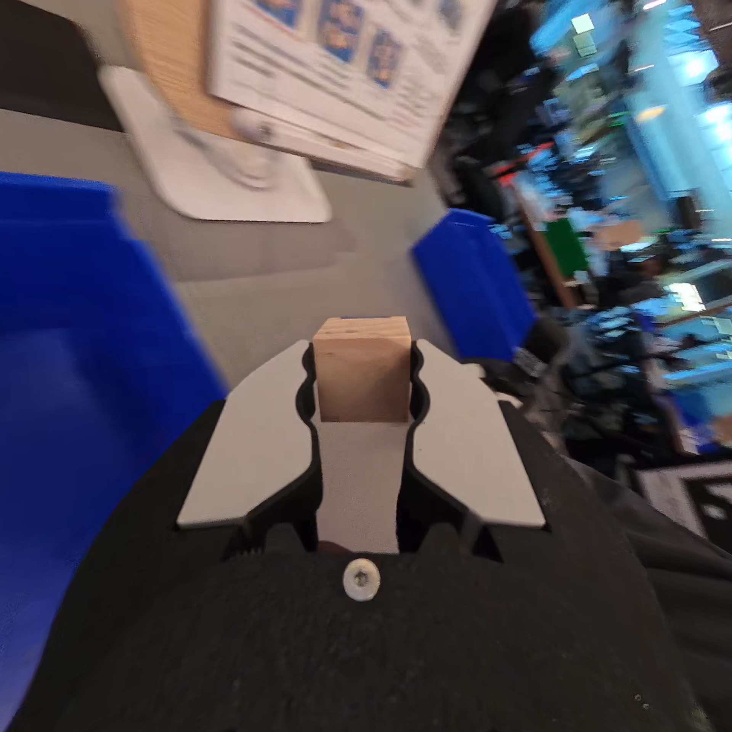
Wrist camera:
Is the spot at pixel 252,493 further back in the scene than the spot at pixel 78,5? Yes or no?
No
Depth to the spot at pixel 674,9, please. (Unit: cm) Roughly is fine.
399 centimetres
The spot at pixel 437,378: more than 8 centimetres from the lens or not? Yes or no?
Yes
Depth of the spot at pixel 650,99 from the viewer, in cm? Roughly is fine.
440 centimetres
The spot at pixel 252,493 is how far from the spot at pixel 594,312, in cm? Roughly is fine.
472 centimetres
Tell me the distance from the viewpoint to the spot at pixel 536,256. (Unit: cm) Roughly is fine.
170 centimetres
